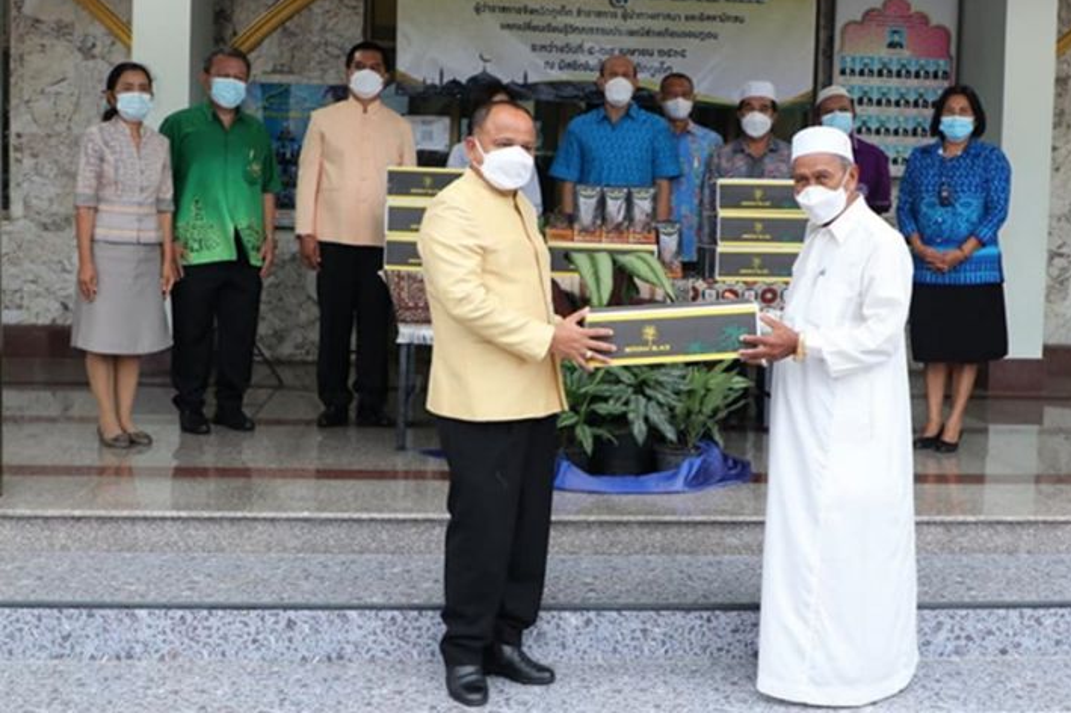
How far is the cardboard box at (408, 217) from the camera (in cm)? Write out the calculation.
Edges: (385, 215), (423, 215)
Real size ≈ 17.5 cm
Size in the image = 423 − 385 = 38 px
Focal length ≈ 1460 px
Depth = focal length × real size / size in the image = 1460 × 17.5 / 38 = 672.4 cm
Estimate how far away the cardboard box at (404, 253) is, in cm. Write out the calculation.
Edges: (383, 255), (419, 255)
Real size ≈ 16.5 cm
Size in the image = 419 − 383 = 36 px
Depth = focal length × real size / size in the image = 1460 × 16.5 / 36 = 669.2 cm
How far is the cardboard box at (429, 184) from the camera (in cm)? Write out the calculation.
Edges: (387, 171), (462, 173)
Real size ≈ 34.5 cm
Size in the image = √((462 − 387)² + (173 − 171)²) = 75 px
Depth = focal length × real size / size in the image = 1460 × 34.5 / 75 = 671.6 cm
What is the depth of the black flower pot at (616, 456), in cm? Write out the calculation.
Edges: (587, 459), (656, 459)
Real size ≈ 29.3 cm
Size in the image = 656 − 587 = 69 px
Depth = focal length × real size / size in the image = 1460 × 29.3 / 69 = 620.0 cm
